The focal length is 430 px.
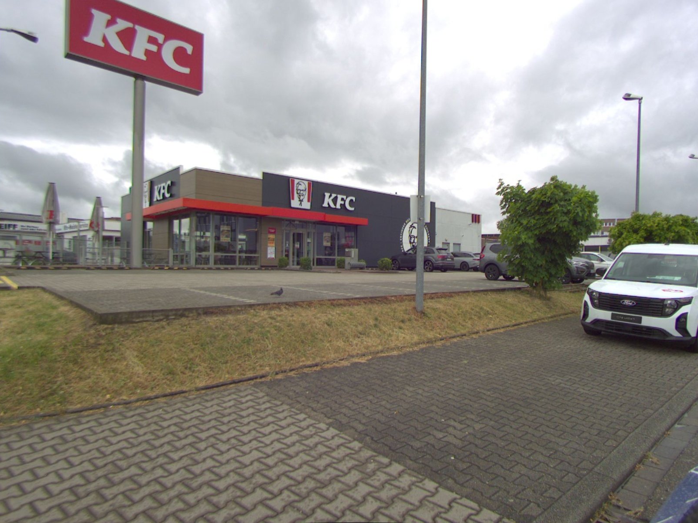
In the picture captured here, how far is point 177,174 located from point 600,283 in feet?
76.7

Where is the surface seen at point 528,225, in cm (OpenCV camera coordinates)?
(456, -88, 1090)

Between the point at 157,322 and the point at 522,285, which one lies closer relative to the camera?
the point at 157,322

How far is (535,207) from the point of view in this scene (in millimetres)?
10792

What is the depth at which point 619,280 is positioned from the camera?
7.66m

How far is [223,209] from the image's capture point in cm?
2428

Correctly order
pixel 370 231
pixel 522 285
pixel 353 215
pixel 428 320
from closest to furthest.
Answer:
pixel 428 320
pixel 522 285
pixel 353 215
pixel 370 231

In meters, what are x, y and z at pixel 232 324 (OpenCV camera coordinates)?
(-1.55, 0.80, 5.80)

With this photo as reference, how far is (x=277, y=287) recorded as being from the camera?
35.1 ft

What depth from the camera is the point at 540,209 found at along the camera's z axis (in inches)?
426

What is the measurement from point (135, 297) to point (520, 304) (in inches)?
328

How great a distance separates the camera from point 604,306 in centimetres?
735

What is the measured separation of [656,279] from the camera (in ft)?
24.6

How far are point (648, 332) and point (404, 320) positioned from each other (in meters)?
3.94

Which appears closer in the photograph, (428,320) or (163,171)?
(428,320)

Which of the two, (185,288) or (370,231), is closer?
(185,288)

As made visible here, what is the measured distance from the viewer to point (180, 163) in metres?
25.0

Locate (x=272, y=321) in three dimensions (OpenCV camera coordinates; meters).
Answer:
(-1.08, 0.82, 6.17)

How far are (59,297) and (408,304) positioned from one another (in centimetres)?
592

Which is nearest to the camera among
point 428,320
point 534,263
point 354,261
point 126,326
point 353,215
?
point 126,326

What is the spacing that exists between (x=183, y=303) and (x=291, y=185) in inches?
848

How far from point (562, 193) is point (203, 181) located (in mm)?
18849

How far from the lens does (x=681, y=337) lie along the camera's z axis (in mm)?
6741
